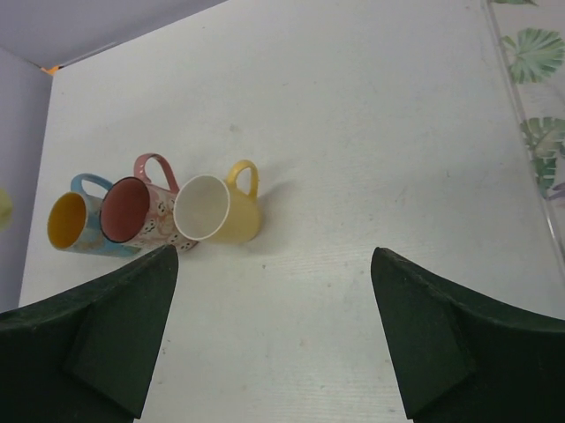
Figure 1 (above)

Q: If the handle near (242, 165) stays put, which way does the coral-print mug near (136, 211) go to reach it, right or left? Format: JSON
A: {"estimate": "right"}
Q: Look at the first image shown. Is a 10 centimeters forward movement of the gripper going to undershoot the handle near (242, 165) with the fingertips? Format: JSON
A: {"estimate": true}
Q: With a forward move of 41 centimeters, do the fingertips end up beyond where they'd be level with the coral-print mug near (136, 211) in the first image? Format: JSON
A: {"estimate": true}
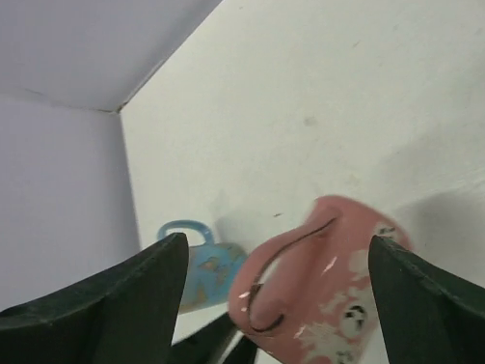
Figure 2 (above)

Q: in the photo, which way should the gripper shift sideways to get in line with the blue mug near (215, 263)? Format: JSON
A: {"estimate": "left"}
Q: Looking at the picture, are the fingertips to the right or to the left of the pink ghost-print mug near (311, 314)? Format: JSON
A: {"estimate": "left"}
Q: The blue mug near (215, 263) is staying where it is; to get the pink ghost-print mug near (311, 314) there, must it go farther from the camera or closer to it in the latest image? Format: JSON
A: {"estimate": "farther"}
